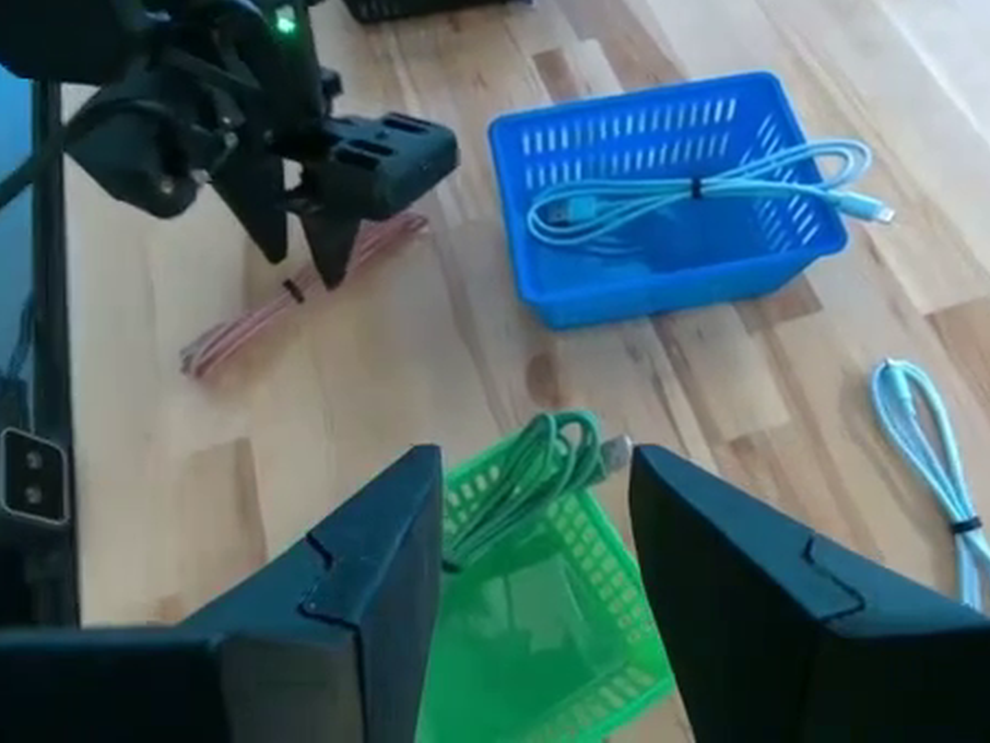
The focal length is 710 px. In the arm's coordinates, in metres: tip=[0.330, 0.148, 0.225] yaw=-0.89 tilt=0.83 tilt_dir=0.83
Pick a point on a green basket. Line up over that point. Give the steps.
Green basket: pixel (549, 667)
Where the gripper would land: (587, 622)
Gap right in the picture ≈ -0.018 m
Gap up in the picture ≈ -0.019 m
Picture right, in the arm's axes = (cos(yaw), sin(yaw)) = (cos(-0.89), sin(-0.89)) = (0.629, -0.777)
Picture up, in the arm's axes = (-sin(yaw), cos(yaw)) = (0.777, 0.629)
Move = gap right * picture right + gap up * picture up = -0.018 * (0.629, -0.777) + (-0.019) * (0.777, 0.629) = (-0.026, 0.002) m
Goal = tip + move = (0.330, 0.148) + (-0.026, 0.002) = (0.304, 0.150) m
Distance to move = sqrt((-0.026)^2 + 0.002^2) = 0.026 m
Lined up before the move (within 0.02 m)? 0.026 >= 0.02, so no
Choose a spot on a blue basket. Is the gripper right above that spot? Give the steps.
Blue basket: pixel (720, 269)
Where the gripper would land: (587, 622)
Gap right in the picture ≈ 0.072 m
Gap up in the picture ≈ 0.148 m
Picture right, in the arm's axes = (cos(yaw), sin(yaw)) = (cos(-0.89), sin(-0.89)) = (0.629, -0.777)
Picture up, in the arm's axes = (-sin(yaw), cos(yaw)) = (0.777, 0.629)
Move = gap right * picture right + gap up * picture up = 0.072 * (0.629, -0.777) + 0.148 * (0.777, 0.629) = (0.160, 0.037) m
Goal = tip + move = (0.330, 0.148) + (0.160, 0.037) = (0.490, 0.185) m
Distance to move = sqrt(0.160^2 + 0.037^2) = 0.164 m
Lined up (within 0.02 m)? 0.164 >= 0.02, so no
